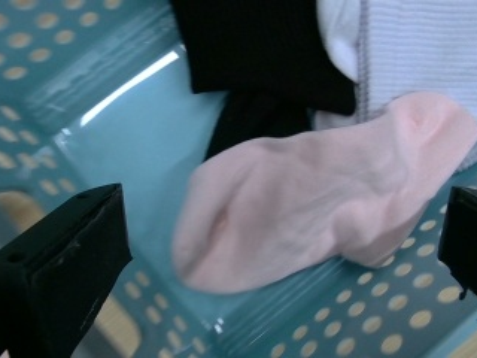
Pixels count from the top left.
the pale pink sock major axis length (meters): 0.154
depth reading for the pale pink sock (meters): 0.157
